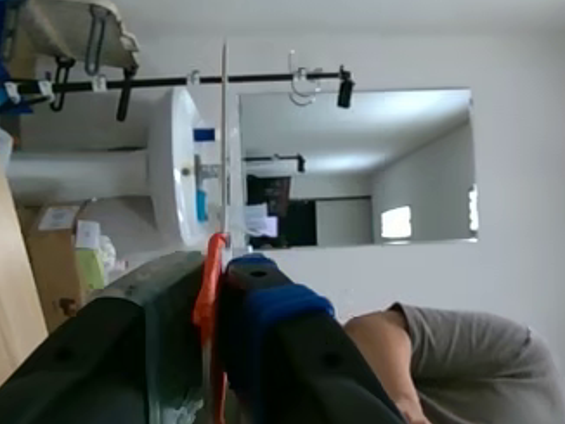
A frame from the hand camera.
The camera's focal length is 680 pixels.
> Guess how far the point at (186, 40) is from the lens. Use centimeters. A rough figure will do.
Approximately 248 cm.
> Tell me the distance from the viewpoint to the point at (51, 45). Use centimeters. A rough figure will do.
Approximately 221 cm.
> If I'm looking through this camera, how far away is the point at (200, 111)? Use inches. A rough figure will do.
Approximately 98 in.
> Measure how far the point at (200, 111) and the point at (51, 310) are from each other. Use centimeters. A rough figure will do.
Approximately 88 cm.
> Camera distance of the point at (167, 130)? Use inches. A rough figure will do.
Approximately 87 in.
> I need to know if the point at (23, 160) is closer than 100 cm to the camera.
Nope.
